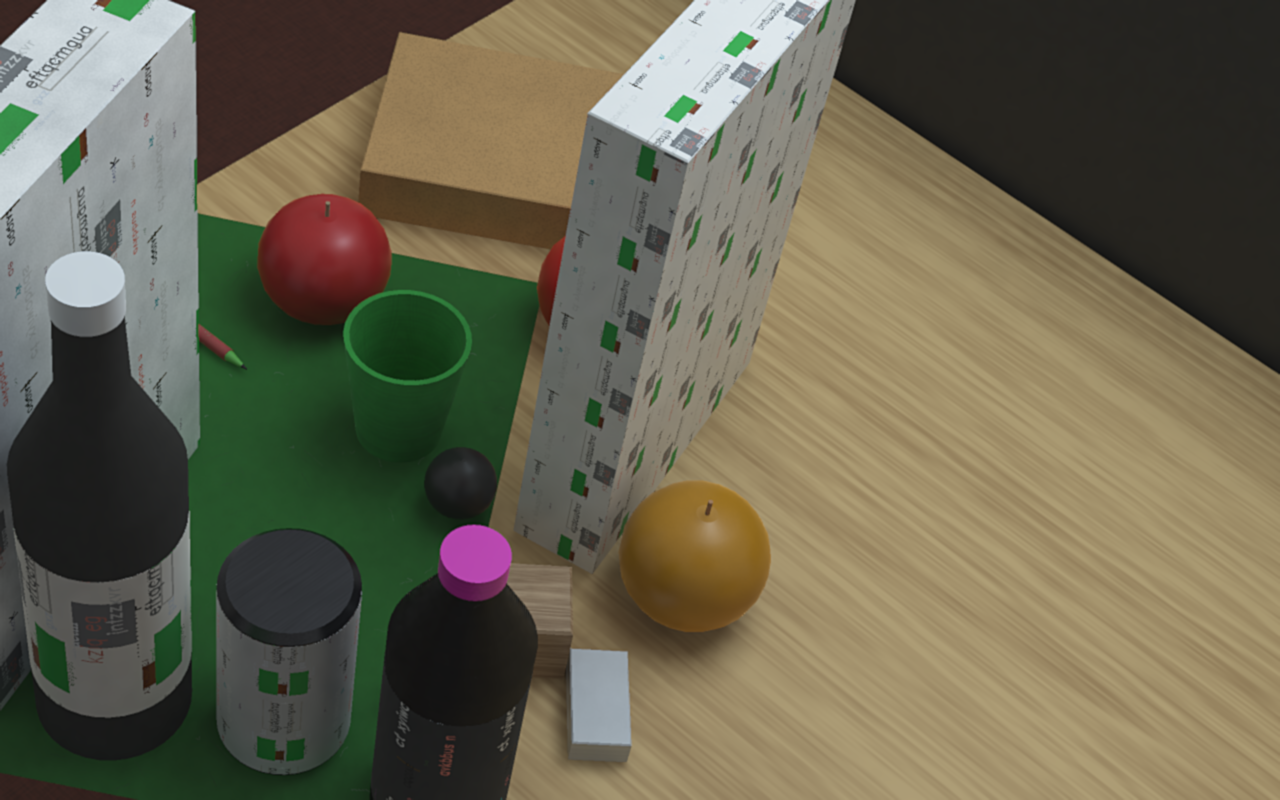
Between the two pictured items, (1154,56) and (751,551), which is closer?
(751,551)

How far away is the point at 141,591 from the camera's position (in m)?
0.91

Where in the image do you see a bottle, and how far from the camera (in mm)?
(455, 678), 886 mm

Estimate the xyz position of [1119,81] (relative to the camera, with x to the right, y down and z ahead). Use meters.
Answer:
(0.299, -0.199, 1.283)

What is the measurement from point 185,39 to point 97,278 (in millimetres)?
156

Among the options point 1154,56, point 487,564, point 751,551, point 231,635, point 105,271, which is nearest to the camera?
point 105,271

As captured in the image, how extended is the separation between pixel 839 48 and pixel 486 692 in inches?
15.22

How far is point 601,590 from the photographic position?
111.7cm

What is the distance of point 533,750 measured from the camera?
1.04 meters

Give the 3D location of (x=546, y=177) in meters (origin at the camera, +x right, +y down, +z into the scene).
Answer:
(-0.057, -0.137, 1.265)

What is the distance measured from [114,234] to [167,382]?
5.84 inches

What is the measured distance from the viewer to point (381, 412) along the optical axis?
111.2 cm

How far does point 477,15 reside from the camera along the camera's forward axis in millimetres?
2647

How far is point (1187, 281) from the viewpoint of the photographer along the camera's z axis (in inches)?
52.31

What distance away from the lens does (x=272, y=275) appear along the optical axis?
1.17 metres

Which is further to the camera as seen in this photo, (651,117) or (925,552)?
(925,552)

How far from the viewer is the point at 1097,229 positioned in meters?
1.36

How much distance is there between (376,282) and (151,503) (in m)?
0.33
